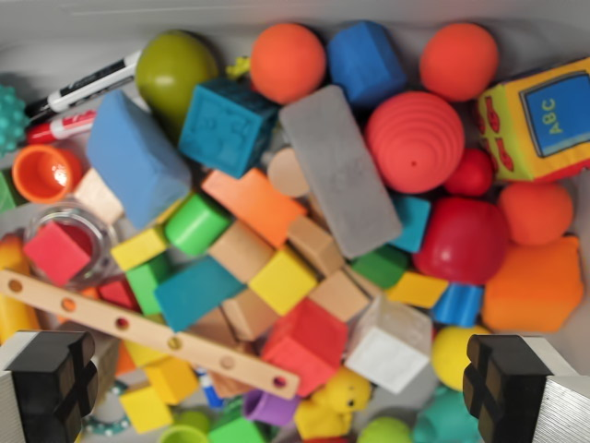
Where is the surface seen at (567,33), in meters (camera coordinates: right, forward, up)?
(0.211, 0.374, 0.150)

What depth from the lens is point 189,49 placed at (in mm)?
358

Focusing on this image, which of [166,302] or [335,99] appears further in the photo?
[166,302]

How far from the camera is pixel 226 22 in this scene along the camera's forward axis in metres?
0.36

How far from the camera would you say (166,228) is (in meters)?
0.42

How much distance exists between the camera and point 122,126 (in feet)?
1.09

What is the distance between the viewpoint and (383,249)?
0.41 meters

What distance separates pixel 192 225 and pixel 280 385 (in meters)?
0.17

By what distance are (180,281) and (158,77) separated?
17.3 centimetres

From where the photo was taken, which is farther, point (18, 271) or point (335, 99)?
point (18, 271)

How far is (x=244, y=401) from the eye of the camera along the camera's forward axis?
0.47 meters

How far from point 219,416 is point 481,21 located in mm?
441

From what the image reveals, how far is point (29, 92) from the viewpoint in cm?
41.7

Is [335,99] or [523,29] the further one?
[523,29]

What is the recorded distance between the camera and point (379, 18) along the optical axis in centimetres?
36.3

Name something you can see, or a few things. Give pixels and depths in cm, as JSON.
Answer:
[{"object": "wooden strip", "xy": [138, 330], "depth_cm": 42.1}, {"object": "red block", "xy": [309, 343], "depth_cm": 40.7}]

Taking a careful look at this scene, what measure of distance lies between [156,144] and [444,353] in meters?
0.31

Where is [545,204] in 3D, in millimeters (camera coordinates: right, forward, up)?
(202, 391, 15)
